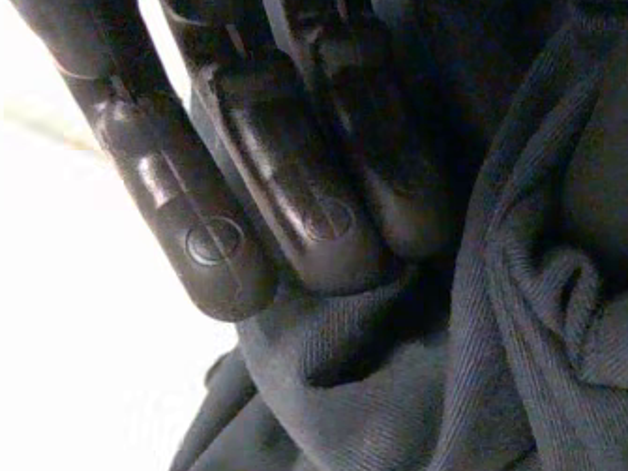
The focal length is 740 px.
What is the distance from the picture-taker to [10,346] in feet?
1.374

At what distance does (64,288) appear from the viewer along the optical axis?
456 millimetres

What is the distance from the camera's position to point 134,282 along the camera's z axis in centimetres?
47.1

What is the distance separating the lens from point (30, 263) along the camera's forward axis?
18.04 inches

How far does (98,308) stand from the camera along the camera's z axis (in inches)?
17.94

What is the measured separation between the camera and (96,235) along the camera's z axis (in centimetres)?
48.4
